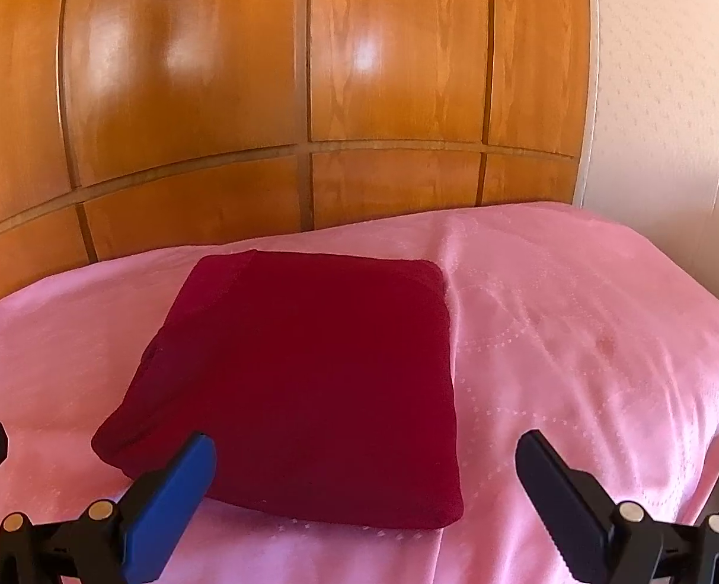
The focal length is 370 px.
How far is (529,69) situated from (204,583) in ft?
3.060

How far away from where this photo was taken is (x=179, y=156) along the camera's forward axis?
20.38 inches

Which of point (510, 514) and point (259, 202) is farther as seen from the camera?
point (259, 202)

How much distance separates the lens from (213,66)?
0.459 metres

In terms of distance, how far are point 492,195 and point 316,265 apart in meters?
0.599

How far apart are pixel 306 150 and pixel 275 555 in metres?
0.593

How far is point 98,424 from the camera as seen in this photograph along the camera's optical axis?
0.264 m

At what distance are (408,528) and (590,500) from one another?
136mm

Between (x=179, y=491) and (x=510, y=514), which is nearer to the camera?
(x=179, y=491)

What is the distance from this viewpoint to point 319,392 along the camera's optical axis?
0.761ft

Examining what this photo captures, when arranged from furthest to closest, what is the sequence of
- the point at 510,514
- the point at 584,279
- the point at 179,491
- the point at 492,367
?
the point at 584,279 → the point at 492,367 → the point at 510,514 → the point at 179,491

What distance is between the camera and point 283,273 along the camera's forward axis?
34.9cm

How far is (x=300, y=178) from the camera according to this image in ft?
2.061

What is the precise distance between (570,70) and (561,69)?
3.8 cm

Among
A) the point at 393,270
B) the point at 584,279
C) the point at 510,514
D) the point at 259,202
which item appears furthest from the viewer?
the point at 259,202

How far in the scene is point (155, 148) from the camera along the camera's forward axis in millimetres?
492

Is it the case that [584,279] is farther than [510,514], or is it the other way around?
[584,279]

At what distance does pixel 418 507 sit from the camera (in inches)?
6.65

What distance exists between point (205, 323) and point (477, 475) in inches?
9.15

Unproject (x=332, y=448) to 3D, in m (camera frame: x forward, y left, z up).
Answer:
(0.197, 0.016, -0.090)

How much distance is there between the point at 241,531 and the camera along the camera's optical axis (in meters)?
0.172

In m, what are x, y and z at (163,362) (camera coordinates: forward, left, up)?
(0.232, 0.140, -0.046)

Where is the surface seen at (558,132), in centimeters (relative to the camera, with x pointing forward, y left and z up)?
(75.2, -48.2, 41.1)
